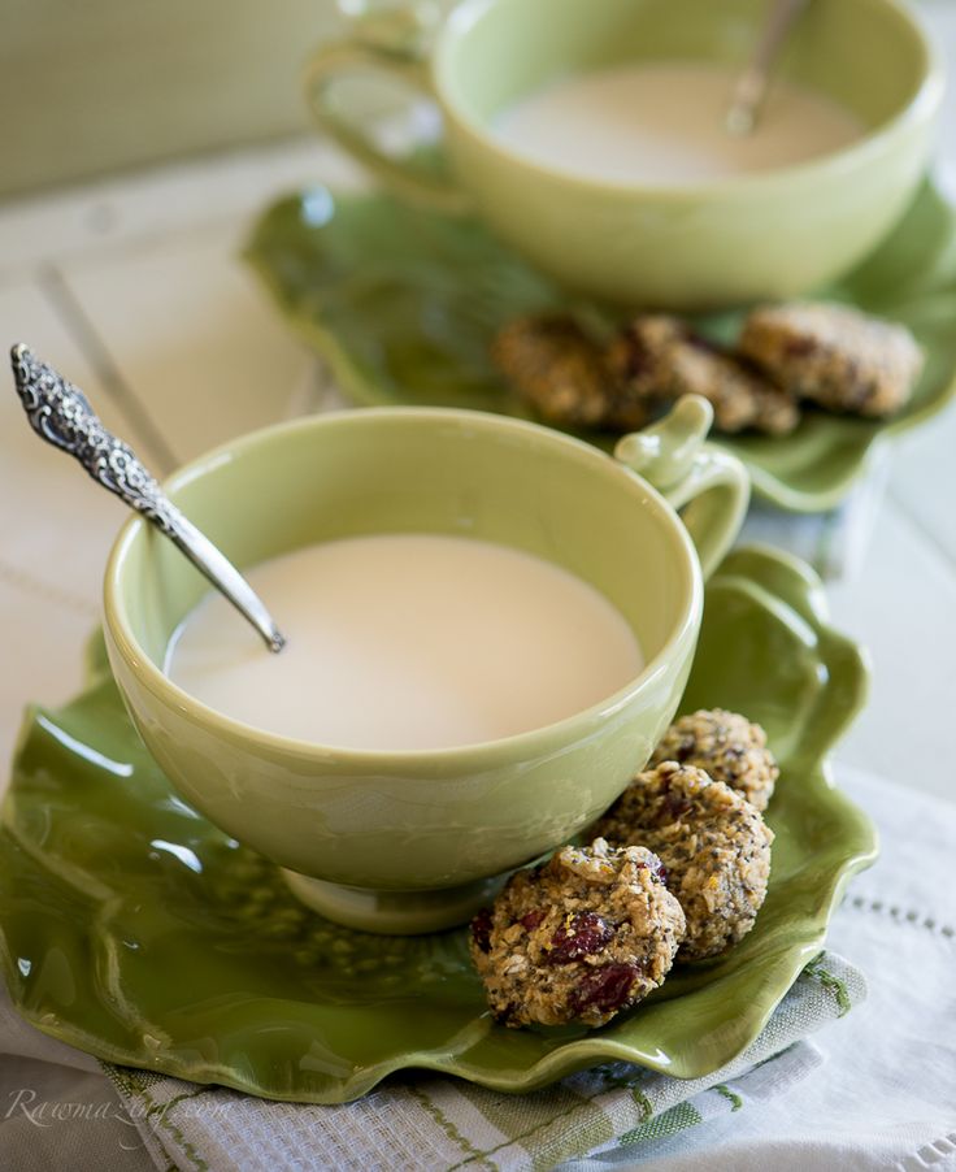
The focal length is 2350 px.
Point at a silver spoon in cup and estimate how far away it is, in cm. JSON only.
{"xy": [127, 480], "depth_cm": 44.9}
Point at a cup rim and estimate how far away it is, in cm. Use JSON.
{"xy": [399, 755], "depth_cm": 40.2}
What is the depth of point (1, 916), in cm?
44.2
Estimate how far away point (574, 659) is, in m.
0.467
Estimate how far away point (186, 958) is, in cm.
44.6
